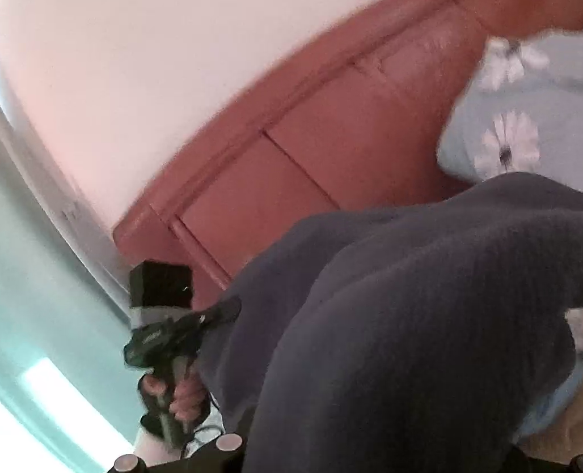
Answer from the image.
Would you say the blue daisy-print pillow at pixel x=553, y=113 lies more than 20 cm from where the camera is? Answer yes or no.
yes

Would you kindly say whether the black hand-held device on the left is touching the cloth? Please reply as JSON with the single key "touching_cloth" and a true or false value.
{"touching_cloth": true}

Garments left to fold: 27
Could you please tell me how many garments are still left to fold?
There are 27 garments left to fold.

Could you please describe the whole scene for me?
A large piece of dark grey fabric stretches across the foreground, and a hand on the left holds a black device against one end of it. Behind the fabric is a reddish-brown panelled back, like a headboard or sofa, with pale blue fabric printed with white flowers on the right. The view is tilted, with a pale wall and light teal curtain-like material on the left.

What's the distance to the spot at pixel x=126, y=56 from the camera position? No need to be exact. Reply in plain English.
The camera is 78 cm from the spot at pixel x=126, y=56.

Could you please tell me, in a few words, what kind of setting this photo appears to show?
Indoors, by a padded headboard or sofa

